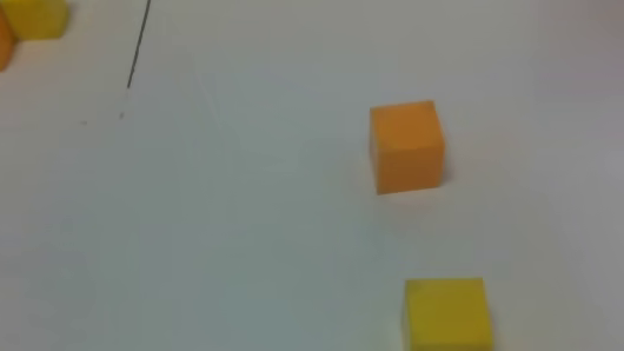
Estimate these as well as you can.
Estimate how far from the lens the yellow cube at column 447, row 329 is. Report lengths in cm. Depth: 34.2 cm.
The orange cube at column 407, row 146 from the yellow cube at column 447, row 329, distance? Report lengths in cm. approx 12.7 cm
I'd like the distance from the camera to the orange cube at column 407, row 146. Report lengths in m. I'd say 0.419 m.
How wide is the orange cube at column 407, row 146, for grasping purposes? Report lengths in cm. Around 4.1 cm across.
